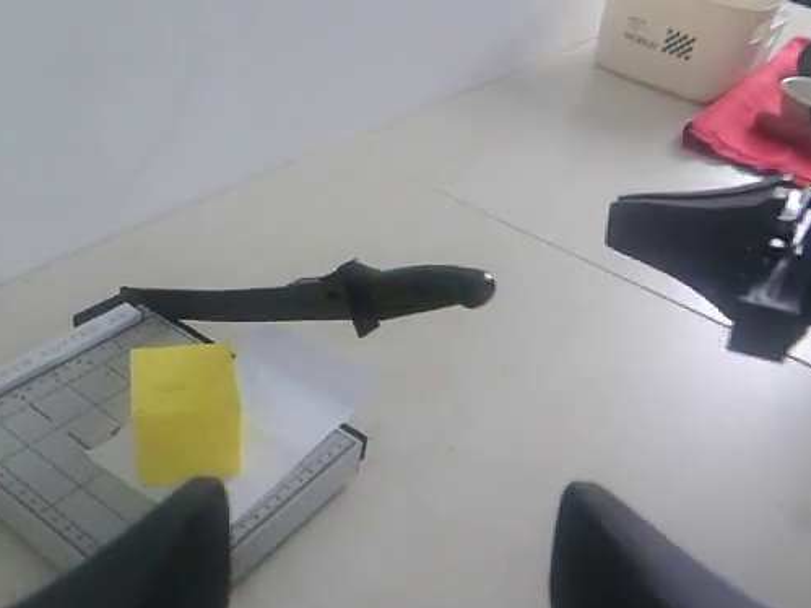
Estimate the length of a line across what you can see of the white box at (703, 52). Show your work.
True span ≈ 26.8 cm
Edge pixels: (595, 52), (767, 52)
Span in the image = 767 - 595 = 172 px
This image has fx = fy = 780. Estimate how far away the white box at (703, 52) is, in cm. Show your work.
Depth = focal length * true span / span in the image = 780 * 26.8 / 172 = 121.5 cm
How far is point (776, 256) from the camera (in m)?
0.318
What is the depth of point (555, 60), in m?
1.266
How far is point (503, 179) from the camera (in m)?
0.935
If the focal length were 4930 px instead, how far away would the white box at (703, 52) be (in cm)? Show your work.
Depth = focal length * true span / span in the image = 4930 * 26.8 / 172 = 768.2 cm
